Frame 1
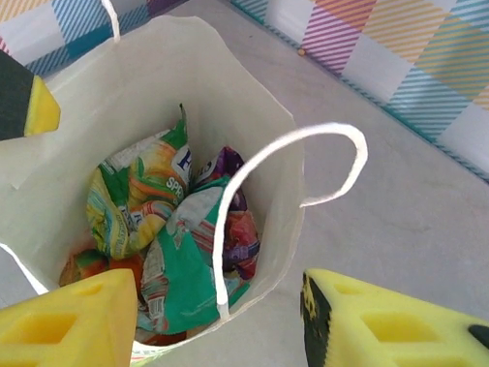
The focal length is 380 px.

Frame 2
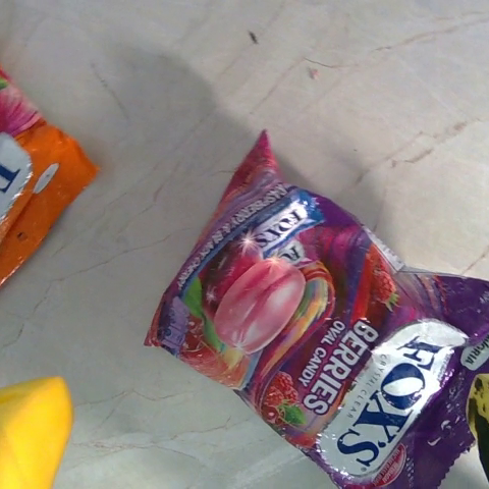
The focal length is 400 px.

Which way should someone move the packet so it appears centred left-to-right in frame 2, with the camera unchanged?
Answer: Left
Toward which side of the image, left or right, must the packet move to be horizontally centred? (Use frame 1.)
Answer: Right
